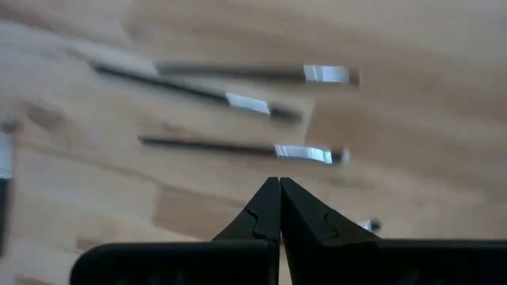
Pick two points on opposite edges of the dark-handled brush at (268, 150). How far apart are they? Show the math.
Real size ≈ 16.0 cm
Edges: (140, 140), (349, 157)
Size in pixels = √((349 - 140)² + (157 - 140)²) = 210 px
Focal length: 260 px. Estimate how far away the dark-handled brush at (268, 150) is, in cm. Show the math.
Depth = focal length × real size / size in pixels = 260 × 16.0 / 210 = 19.8 cm
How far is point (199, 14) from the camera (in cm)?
17.8
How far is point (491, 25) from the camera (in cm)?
16.4
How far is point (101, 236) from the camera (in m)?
0.220
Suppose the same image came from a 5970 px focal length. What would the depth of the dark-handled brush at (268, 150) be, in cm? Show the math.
Depth = focal length × real size / size in pixels = 5970 × 16.0 / 210 = 454.9 cm
